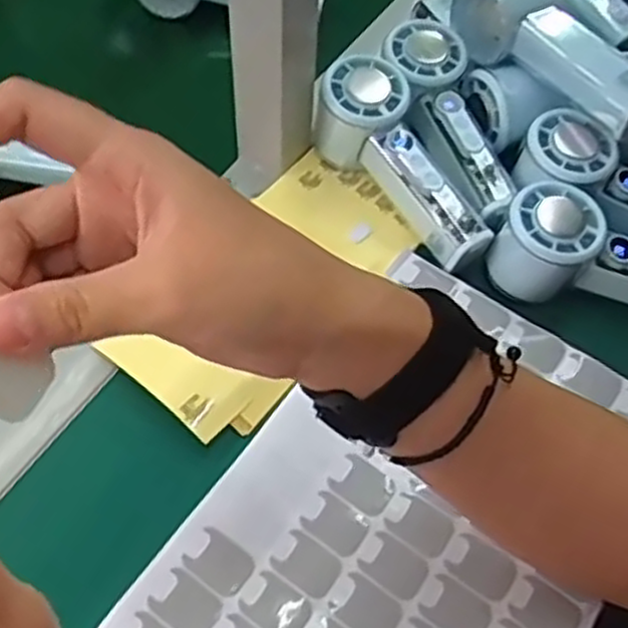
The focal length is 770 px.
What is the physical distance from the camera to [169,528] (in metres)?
0.429

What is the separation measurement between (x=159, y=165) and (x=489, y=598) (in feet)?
0.943

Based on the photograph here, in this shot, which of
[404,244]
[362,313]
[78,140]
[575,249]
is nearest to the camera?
[78,140]

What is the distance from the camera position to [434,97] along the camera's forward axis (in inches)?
20.85

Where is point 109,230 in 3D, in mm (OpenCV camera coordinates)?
(-67, -28, 252)

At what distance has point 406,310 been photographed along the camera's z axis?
0.887 ft

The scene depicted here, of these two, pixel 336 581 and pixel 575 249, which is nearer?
pixel 336 581

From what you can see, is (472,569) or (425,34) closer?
(472,569)

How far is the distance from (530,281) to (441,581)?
19.1 centimetres

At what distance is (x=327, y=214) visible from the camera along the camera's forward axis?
52.7 centimetres

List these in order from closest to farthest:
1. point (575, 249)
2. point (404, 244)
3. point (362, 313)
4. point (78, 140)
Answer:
1. point (78, 140)
2. point (362, 313)
3. point (575, 249)
4. point (404, 244)

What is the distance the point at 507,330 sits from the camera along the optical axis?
0.483 metres

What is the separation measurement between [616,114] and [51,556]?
424mm

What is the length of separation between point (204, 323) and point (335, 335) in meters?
0.046

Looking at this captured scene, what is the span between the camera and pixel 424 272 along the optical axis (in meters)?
0.496

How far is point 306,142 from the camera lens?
0.549 m

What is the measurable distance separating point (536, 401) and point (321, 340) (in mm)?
109

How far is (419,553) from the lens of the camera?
1.343 ft

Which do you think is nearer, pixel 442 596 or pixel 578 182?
pixel 442 596

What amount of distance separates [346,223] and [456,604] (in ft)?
0.826

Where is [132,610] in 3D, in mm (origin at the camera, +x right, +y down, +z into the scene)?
(-90, 148, 379)

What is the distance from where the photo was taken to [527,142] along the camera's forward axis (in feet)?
1.651

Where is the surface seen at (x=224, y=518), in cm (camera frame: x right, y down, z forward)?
(-4.8, 10.9, 41.0)
